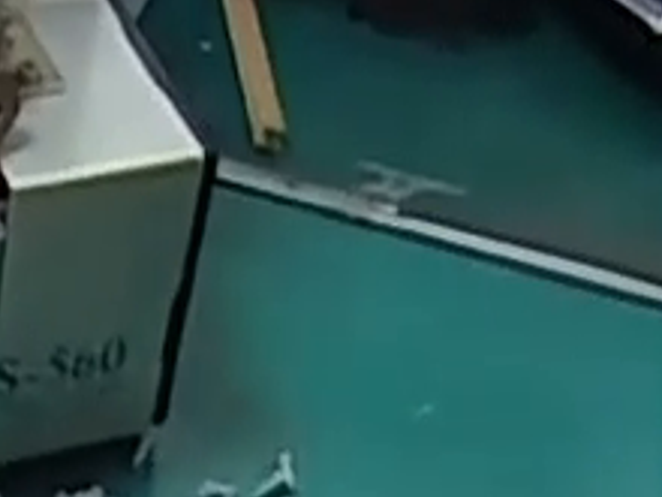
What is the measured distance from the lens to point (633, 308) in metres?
0.471

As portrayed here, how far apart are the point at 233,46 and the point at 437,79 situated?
0.056 metres

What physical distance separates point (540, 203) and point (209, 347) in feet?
0.301

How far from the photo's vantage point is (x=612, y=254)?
1.593 ft

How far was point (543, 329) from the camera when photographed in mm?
480

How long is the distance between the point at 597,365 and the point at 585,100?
70mm

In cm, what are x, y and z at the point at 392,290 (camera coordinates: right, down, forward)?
(1.5, 1.0, 47.8)

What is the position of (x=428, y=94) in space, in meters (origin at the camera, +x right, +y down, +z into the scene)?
(0.026, -0.040, 0.507)

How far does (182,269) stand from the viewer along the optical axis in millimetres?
364

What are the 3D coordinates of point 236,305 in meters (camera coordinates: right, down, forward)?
(-0.024, 0.014, 0.484)

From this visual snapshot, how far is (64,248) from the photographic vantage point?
0.345m

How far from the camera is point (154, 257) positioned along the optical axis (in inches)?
14.11

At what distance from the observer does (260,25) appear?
0.519m

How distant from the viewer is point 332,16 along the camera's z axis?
0.526m

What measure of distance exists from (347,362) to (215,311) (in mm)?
36

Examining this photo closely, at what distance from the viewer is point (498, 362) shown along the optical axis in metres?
0.488

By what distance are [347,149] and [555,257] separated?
58 millimetres

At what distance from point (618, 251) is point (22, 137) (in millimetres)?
192
